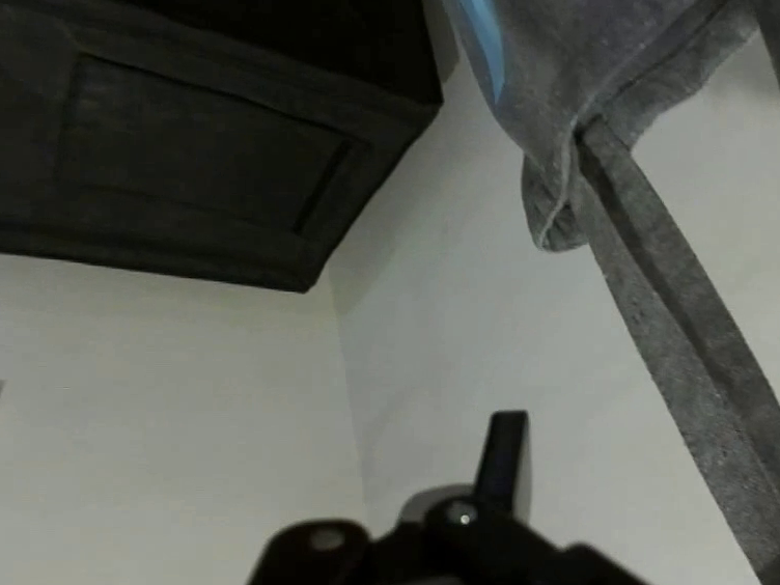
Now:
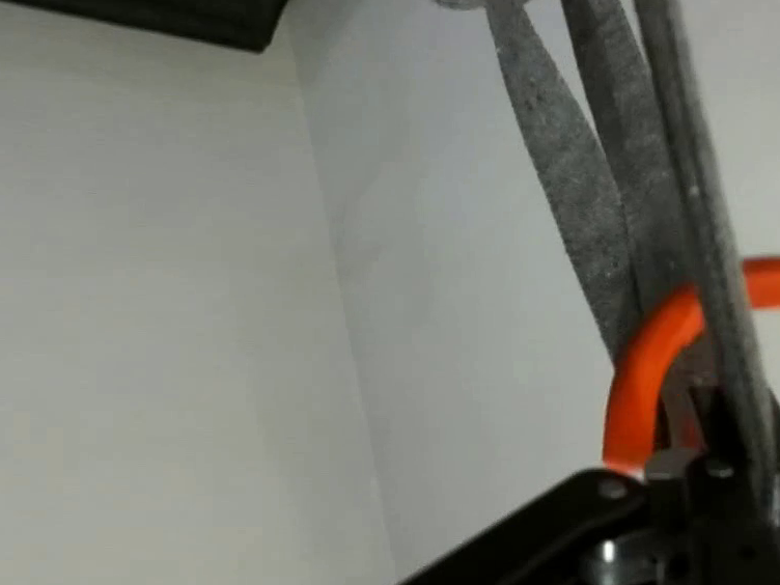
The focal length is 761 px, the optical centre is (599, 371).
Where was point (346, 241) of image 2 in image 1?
[376, 461]
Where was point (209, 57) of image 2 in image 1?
[256, 294]
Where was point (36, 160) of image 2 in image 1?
[88, 397]
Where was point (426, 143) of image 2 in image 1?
[461, 373]
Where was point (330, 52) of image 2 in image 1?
[369, 287]
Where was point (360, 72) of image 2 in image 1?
[397, 306]
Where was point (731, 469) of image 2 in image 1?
on the gripper
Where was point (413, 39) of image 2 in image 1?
[450, 281]
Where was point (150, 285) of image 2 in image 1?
[183, 514]
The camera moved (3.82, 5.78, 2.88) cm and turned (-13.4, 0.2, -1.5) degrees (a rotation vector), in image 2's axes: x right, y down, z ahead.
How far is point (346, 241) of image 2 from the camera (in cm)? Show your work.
Match in image 1: (376, 461)
Lens distortion: small
Corrected for the turn = (376, 461) rotated by (13.4, -0.2, 1.5) degrees = (373, 276)
Disparity in y = 276 - 241 = 35 px
Pixels from centre = 276 - 371 = -95 px
Depth = (focal length * move down - pixels from centre * move ahead) / disparity = (761 * 5.78 - (-95) * 2.88) / 35 = (4398.58 - (-273.6)) / 35 = 4672.18 / 35 = 133.5 cm
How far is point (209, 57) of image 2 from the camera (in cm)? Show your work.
Match in image 1: (256, 294)
Lens distortion: small
Corrected for the turn = (256, 294) rotated by (13.4, -0.2, 1.5) degrees = (239, 96)
Disparity in y = 96 - 57 = 39 px
Pixels from centre = 96 - 371 = -275 px
Depth = (focal length * move down - pixels from centre * move ahead) / disparity = (761 * 5.78 - (-275) * 2.88) / 39 = (4398.58 - (-792)) / 39 = 5190.58 / 39 = 133.1 cm
